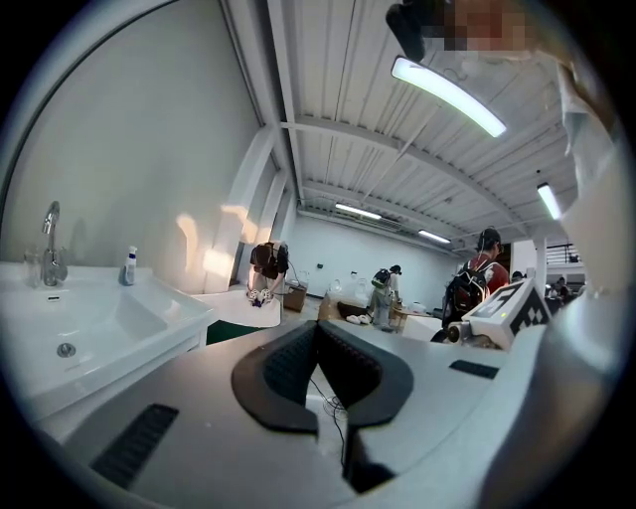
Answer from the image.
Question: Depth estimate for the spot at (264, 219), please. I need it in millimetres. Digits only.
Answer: 2302

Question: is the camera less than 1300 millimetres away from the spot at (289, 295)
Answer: No.

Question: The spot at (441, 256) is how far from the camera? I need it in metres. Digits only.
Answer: 4.022

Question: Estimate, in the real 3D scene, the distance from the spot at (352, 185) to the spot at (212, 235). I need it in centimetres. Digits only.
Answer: 268.3

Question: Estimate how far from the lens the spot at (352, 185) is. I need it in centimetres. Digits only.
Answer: 290.8

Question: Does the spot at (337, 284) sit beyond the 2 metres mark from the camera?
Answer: Yes.

